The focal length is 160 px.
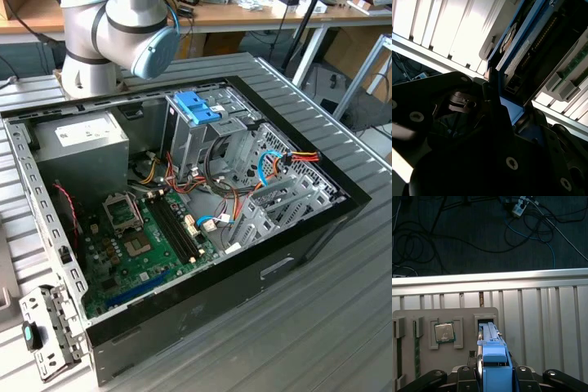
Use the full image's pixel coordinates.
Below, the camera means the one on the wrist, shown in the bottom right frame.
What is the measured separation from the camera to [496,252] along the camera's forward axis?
1.185 metres

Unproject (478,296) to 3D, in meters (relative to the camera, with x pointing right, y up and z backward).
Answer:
(-0.024, -0.005, -0.328)

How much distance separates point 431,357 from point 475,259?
3.073 feet

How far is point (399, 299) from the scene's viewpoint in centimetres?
31.4

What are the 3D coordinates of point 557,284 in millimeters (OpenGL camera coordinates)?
(142, 21, -344)

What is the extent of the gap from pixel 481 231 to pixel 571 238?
68.7 cm

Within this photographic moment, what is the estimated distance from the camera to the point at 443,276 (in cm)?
32.3

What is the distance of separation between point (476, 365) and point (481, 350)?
1.5 centimetres

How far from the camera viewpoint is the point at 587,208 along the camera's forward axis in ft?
4.128

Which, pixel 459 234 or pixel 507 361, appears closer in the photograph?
pixel 507 361

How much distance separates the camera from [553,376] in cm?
10.6

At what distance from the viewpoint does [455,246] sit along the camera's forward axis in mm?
1157

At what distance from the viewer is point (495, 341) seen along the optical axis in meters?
0.142

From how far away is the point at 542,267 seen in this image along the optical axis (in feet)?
3.991

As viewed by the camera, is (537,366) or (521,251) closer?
(537,366)

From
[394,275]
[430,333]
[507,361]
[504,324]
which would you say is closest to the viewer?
[507,361]

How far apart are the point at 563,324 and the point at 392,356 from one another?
353mm
